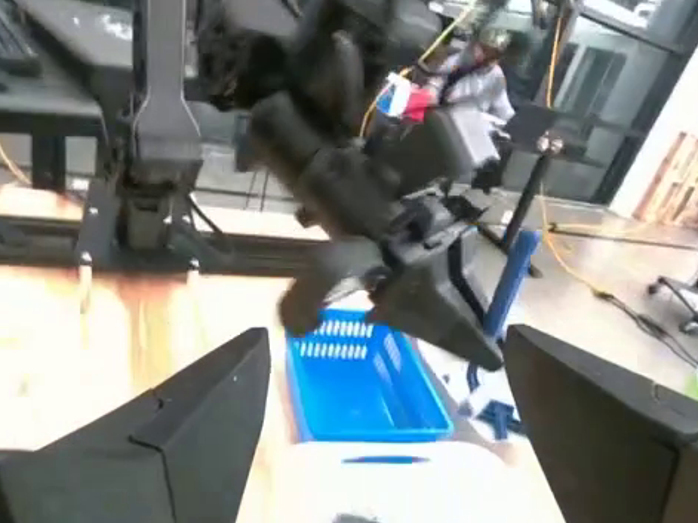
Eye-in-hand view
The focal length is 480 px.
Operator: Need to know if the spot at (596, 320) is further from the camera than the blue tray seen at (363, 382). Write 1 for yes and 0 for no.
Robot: 1
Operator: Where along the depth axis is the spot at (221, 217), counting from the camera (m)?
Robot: 0.682 m.
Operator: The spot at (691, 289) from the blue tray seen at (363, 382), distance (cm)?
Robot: 381.5 cm.
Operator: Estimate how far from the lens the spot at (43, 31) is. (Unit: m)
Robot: 0.898 m.
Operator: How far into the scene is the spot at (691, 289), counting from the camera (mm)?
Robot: 3397 mm.
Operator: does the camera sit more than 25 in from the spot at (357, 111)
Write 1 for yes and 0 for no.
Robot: 0
